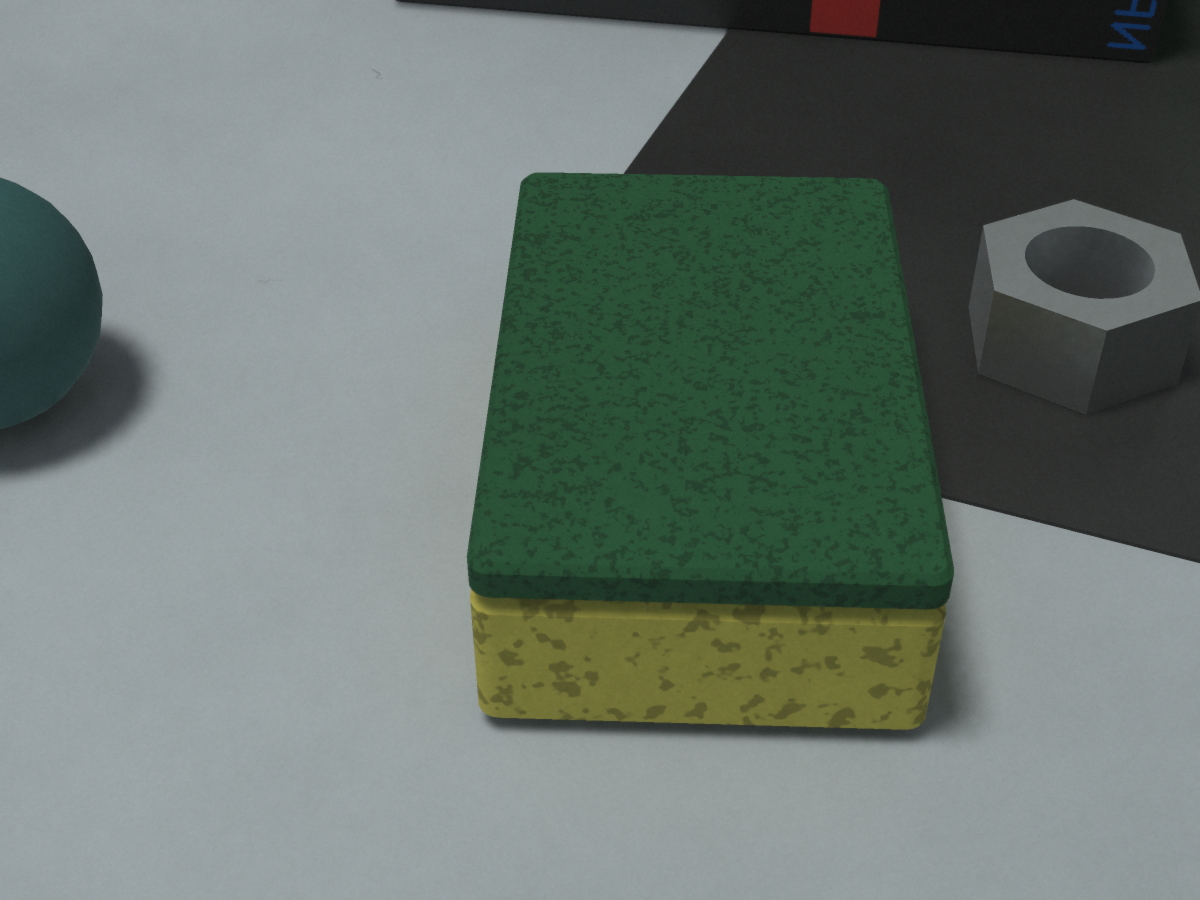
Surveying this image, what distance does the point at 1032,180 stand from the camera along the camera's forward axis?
1.021ft

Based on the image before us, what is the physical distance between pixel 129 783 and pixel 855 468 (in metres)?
0.10

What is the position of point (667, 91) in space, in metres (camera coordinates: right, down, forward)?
(0.014, -0.075, 0.339)

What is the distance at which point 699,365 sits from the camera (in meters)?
0.22

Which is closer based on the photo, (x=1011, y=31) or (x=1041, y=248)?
(x=1041, y=248)

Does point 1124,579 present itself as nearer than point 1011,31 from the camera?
Yes

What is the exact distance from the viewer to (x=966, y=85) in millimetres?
339

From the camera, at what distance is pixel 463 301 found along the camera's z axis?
28.3 cm

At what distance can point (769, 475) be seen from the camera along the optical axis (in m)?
0.20

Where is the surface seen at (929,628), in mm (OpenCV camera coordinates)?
(40, 22, 196)

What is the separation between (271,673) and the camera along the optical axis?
0.22 metres

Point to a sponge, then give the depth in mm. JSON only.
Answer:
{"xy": [707, 460], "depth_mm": 206}

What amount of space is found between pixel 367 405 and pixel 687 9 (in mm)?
142

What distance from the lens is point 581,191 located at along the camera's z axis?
25.4cm

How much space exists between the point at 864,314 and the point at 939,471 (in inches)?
1.29

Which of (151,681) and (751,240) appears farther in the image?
(751,240)

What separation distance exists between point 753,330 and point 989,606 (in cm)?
5.1

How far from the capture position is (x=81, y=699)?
216 millimetres
